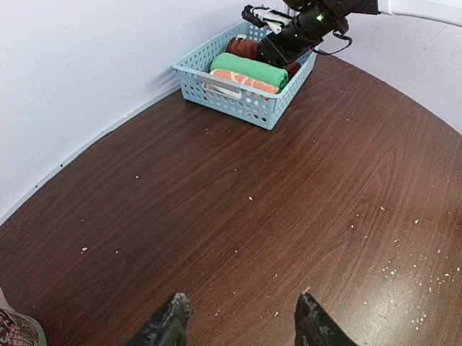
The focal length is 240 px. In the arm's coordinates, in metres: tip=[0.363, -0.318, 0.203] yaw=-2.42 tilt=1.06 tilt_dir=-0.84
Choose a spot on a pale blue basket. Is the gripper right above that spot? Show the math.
Pale blue basket: at (257, 107)
Spot straight below the gripper: (241, 324)
Offset right in the picture ≈ 0.025 m
Offset up in the picture ≈ 0.307 m
Picture right, in the arm's axes = (cos(yaw), sin(yaw)) = (cos(-2.42), sin(-2.42)) = (-0.751, -0.661)
Picture up, in the arm's axes = (-sin(yaw), cos(yaw)) = (0.661, -0.751)
Move = offset right · picture right + offset up · picture up = 0.025 · (-0.751, -0.661) + 0.307 · (0.661, -0.751) = (0.184, -0.247) m
Goal = tip + move = (0.363, -0.318) + (0.184, -0.247) = (0.547, -0.565) m
Length of the move = √(0.184² + (-0.247)²) = 0.308 m
Lined up (within 0.02 m)? 0.308 ≥ 0.02, so no
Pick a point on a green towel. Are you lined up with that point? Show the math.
Green towel: at (260, 71)
Spot straight below the gripper: (241, 324)
Offset right in the picture ≈ 0.034 m
Offset up in the picture ≈ 0.381 m
Picture right, in the arm's axes = (cos(yaw), sin(yaw)) = (cos(-2.42), sin(-2.42)) = (-0.751, -0.661)
Picture up, in the arm's axes = (-sin(yaw), cos(yaw)) = (0.661, -0.751)
Move = offset right · picture right + offset up · picture up = 0.034 · (-0.751, -0.661) + 0.381 · (0.661, -0.751) = (0.226, -0.309) m
Goal = tip + move = (0.363, -0.318) + (0.226, -0.309) = (0.589, -0.627) m
Length of the move = √(0.226² + (-0.309)²) = 0.383 m
Lined up (within 0.02 m)? 0.383 ≥ 0.02, so no
